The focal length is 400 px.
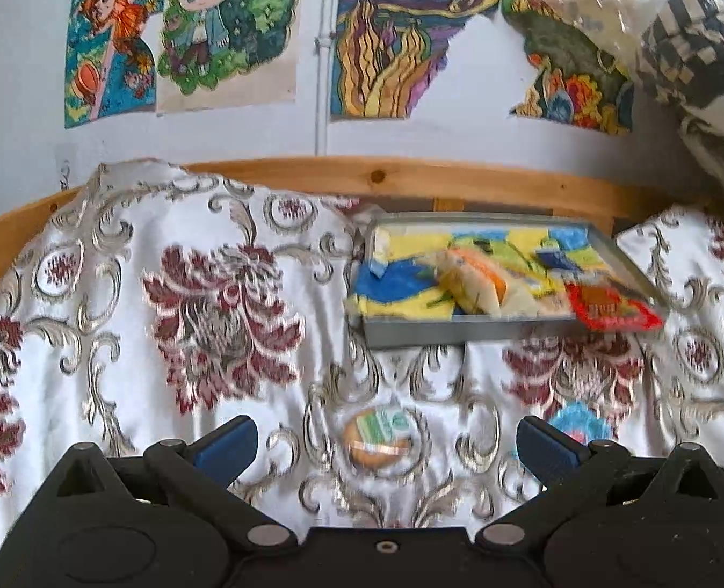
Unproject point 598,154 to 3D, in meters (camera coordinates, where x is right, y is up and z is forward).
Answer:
(0.399, 0.248, 0.574)

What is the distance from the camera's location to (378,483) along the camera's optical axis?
0.898 feet

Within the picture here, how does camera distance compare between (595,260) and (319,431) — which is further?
(595,260)

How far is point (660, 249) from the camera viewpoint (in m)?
0.440

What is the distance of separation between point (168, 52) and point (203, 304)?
1.698ft

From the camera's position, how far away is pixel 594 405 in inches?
12.49

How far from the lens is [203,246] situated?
14.71 inches

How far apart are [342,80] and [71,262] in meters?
0.458

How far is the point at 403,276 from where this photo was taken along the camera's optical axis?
49.3cm

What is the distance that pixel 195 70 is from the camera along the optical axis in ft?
1.833

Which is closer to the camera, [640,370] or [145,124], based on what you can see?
[640,370]

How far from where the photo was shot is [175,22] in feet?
1.714

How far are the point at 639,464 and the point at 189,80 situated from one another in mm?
732

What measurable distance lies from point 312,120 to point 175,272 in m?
0.371

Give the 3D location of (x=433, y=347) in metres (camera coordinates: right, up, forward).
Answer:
(0.072, -0.053, 0.397)

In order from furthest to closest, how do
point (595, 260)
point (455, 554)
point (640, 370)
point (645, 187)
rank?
point (645, 187) → point (595, 260) → point (640, 370) → point (455, 554)

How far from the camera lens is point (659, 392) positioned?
301 mm

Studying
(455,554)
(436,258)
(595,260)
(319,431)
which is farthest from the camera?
(595,260)

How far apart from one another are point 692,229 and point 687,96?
7.45 inches

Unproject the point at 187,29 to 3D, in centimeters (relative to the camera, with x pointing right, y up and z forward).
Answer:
(-30.3, 45.4, 52.9)

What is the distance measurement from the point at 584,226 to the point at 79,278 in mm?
665

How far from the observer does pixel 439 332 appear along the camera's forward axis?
1.245 feet

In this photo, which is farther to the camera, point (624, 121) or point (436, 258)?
point (624, 121)
